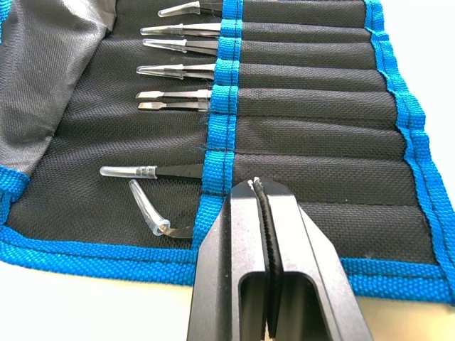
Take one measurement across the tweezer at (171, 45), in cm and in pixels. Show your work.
True span ≈ 4.0 cm
Edges: (145, 45), (217, 47)
Span in pixels = √((217 - 145)² + (47 - 45)²) = 72 px
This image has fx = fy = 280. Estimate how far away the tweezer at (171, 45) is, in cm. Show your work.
Distance = focal length × true span / span in pixels = 280 × 4.0 / 72 = 15.6 cm
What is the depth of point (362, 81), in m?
0.132
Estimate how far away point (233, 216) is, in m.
0.072
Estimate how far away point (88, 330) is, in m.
0.086
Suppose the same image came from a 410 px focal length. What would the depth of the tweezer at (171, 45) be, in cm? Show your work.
Distance = focal length × true span / span in pixels = 410 × 4.0 / 72 = 22.8 cm
